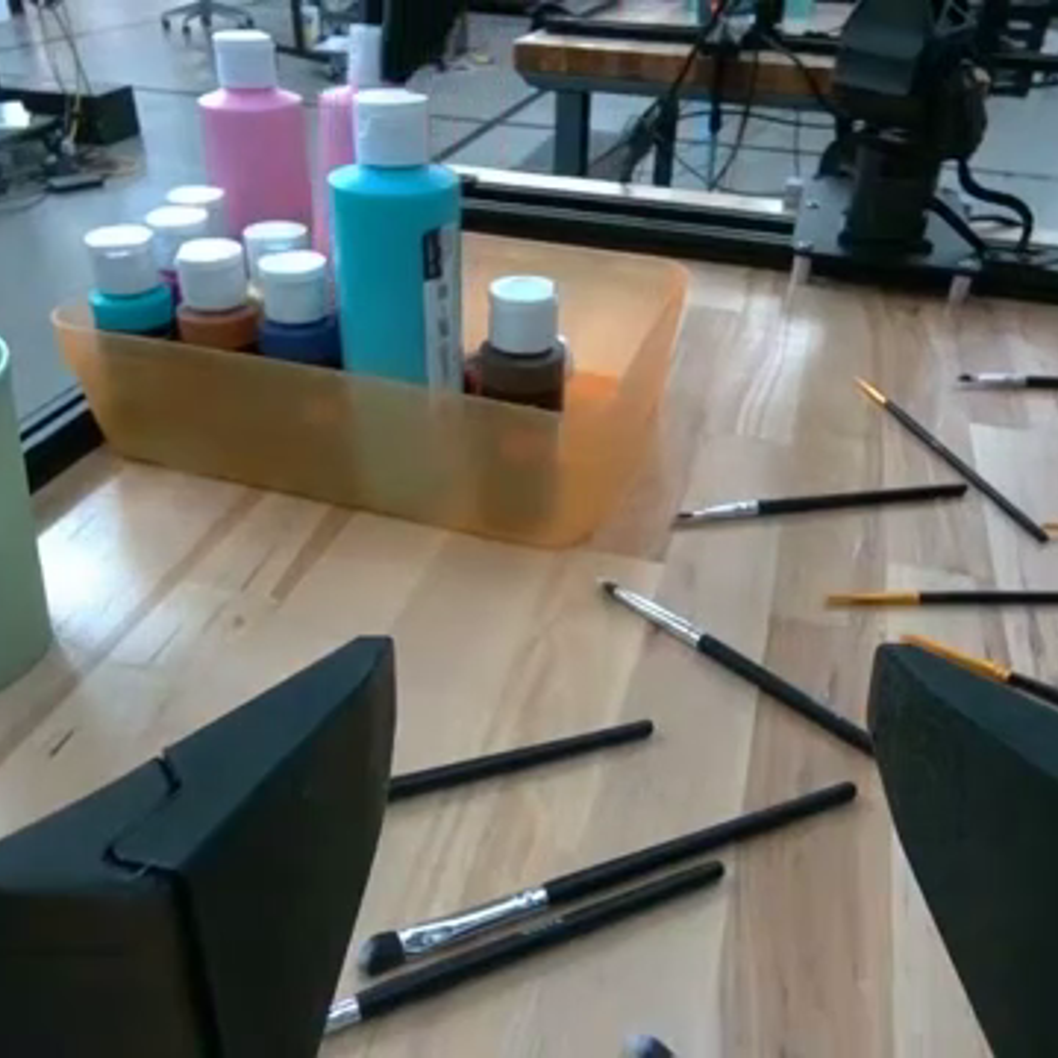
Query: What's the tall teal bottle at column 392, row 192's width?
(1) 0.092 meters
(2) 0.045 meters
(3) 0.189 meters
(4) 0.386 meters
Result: (2)
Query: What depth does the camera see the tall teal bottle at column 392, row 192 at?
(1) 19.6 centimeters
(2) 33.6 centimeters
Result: (2)
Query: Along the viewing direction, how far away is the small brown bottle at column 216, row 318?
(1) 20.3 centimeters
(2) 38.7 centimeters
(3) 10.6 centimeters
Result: (2)
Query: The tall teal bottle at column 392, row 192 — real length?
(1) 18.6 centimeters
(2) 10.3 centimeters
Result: (2)
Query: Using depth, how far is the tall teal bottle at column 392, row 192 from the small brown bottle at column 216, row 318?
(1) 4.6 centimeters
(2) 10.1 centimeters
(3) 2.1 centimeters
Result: (2)
